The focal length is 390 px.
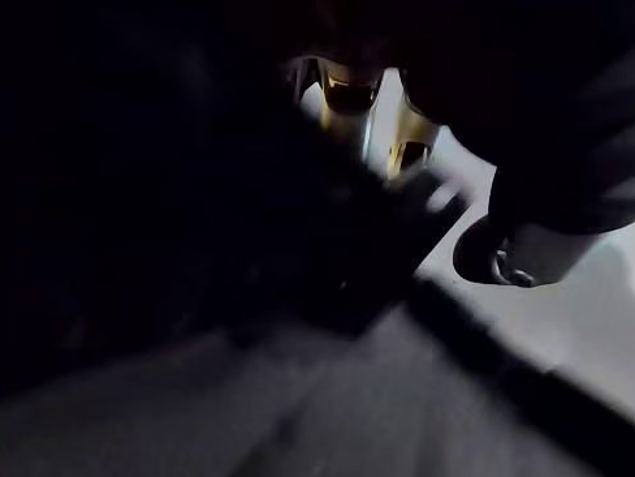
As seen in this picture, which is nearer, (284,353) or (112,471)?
(112,471)

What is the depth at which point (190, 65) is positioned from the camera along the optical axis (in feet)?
0.223

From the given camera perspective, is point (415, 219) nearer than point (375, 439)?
No

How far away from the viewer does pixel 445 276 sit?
0.134 meters

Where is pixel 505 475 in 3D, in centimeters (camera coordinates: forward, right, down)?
(7.7, 3.9, 4.9)

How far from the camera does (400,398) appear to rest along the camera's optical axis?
0.273 ft

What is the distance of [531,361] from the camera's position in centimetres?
9.9

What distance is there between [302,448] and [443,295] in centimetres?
5.5

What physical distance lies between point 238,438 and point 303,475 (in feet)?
0.044

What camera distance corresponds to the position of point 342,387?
0.272ft

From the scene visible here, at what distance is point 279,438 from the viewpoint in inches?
2.85

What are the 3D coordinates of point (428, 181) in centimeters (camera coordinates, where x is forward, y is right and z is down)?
(10.7, 3.1, -1.6)

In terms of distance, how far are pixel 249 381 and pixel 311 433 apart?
1.7 centimetres

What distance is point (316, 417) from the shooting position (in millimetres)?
77

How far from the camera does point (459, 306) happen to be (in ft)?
0.342

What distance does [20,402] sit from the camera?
7.5 cm

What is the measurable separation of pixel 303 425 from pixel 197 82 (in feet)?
0.213

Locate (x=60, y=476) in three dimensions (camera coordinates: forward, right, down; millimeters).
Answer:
(68, -42, 39)

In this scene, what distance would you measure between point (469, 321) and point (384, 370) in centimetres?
3.0
